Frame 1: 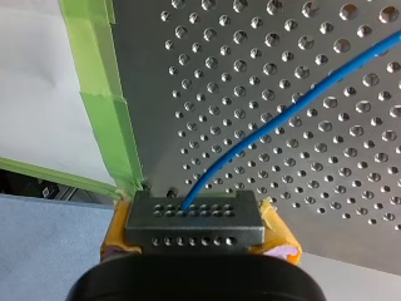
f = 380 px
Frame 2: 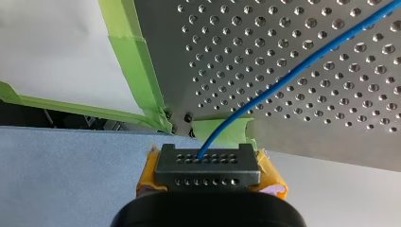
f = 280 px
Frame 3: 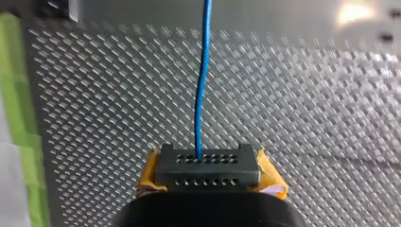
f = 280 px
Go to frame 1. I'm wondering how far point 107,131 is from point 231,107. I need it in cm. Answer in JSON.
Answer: {"answer_cm": 13.0}
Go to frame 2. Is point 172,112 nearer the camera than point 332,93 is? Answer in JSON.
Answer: {"answer": false}
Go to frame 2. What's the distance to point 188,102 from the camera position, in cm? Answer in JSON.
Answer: {"answer_cm": 34.6}
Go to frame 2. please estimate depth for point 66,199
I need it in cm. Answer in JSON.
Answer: {"answer_cm": 55.8}
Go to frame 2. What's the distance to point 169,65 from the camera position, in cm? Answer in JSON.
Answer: {"answer_cm": 31.1}
